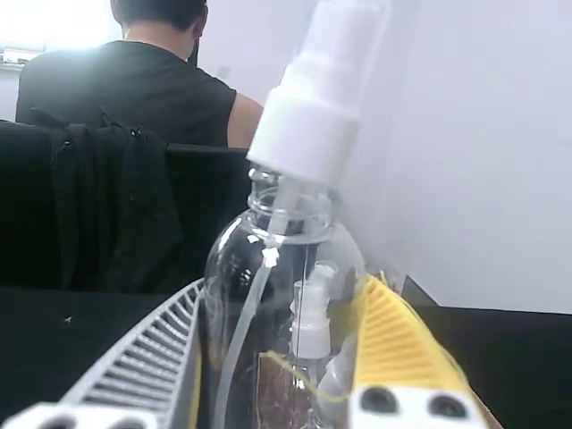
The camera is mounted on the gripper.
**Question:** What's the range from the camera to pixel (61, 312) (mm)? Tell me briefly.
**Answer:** From where the picture was taken, pixel (61, 312) is about 420 mm away.

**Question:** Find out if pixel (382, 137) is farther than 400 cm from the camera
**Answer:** no

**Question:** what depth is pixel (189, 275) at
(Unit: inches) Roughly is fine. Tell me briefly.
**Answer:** In camera coordinates, pixel (189, 275) has a depth of 24 in.

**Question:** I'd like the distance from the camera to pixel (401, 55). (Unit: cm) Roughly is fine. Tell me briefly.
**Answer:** The estimated depth of pixel (401, 55) from the camera is 149 cm.

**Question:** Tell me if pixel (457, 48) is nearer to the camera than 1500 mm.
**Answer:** yes

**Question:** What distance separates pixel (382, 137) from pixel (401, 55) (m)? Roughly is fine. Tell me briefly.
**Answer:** Taking depth into account, pixel (382, 137) and pixel (401, 55) are 0.30 m apart.

